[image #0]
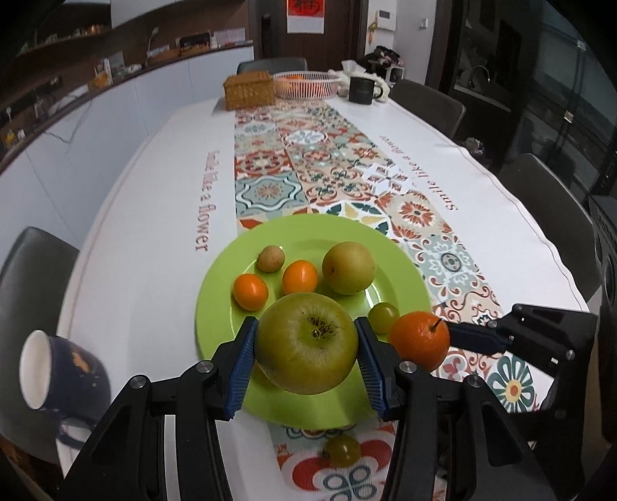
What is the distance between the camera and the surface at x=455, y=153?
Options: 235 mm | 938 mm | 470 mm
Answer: 470 mm
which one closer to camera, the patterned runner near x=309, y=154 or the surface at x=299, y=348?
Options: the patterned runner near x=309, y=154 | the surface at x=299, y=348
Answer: the surface at x=299, y=348
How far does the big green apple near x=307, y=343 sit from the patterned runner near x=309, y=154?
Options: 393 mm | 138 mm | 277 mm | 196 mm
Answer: 393 mm
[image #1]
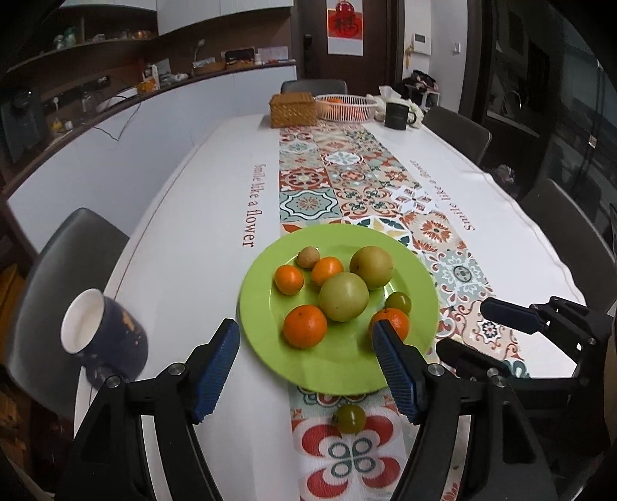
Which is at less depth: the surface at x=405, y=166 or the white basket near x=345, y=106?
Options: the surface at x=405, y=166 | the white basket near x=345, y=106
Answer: the surface at x=405, y=166
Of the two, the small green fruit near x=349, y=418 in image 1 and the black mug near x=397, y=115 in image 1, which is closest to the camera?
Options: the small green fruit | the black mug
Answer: the small green fruit
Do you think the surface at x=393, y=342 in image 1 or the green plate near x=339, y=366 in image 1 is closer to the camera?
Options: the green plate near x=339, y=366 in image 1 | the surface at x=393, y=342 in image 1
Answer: the surface at x=393, y=342 in image 1
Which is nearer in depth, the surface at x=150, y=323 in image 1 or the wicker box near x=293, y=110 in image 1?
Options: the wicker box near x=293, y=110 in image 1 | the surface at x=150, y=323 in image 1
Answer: the surface at x=150, y=323 in image 1
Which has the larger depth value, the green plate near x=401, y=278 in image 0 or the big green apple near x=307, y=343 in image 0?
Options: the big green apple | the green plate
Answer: the green plate
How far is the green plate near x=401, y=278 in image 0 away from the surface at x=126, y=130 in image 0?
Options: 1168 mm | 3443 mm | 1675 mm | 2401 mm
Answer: 1675 mm
